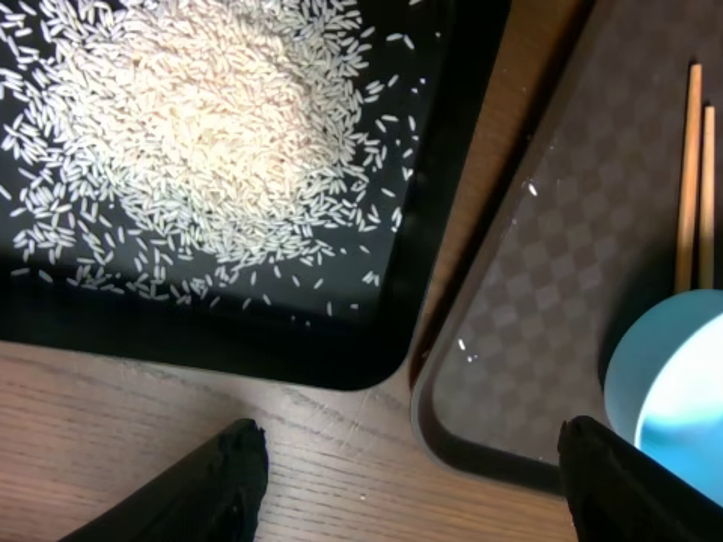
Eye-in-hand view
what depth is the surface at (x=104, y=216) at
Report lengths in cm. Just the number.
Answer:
21.7
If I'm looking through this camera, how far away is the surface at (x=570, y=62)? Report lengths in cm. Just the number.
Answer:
21.5
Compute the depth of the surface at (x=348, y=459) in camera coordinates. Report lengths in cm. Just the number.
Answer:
26.8
